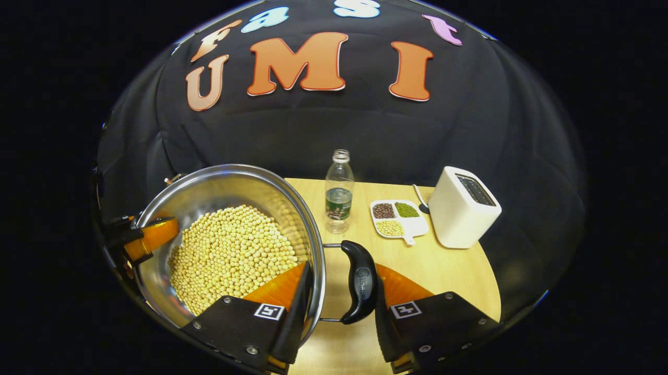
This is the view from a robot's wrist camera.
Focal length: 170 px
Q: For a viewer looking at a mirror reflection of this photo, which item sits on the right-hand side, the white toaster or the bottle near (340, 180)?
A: The bottle
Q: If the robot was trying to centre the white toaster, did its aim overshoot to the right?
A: No
